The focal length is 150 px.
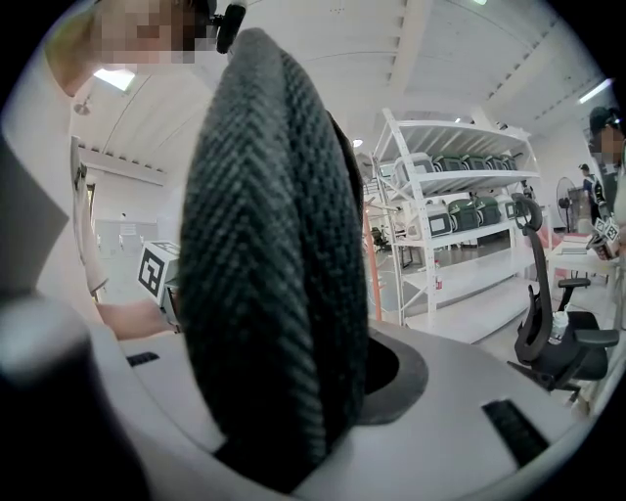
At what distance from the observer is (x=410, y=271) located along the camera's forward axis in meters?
2.559

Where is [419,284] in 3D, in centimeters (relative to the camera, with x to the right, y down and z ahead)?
(87.7, 32.3, 105.5)

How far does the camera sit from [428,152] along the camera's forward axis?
116.2 centimetres

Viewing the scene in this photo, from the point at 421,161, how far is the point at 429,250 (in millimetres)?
685

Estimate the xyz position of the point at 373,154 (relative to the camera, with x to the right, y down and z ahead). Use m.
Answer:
(0.619, -0.953, 1.333)

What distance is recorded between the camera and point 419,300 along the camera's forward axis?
1418mm

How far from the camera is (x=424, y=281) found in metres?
1.075

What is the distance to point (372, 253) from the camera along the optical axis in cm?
82.9

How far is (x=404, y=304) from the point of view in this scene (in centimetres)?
140.0

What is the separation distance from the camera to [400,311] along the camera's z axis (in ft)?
4.436

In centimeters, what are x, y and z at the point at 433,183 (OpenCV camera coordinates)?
(90.9, -47.0, 88.6)

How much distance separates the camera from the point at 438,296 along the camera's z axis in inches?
30.46

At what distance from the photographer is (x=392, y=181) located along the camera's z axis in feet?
3.613

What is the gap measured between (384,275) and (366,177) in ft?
8.186
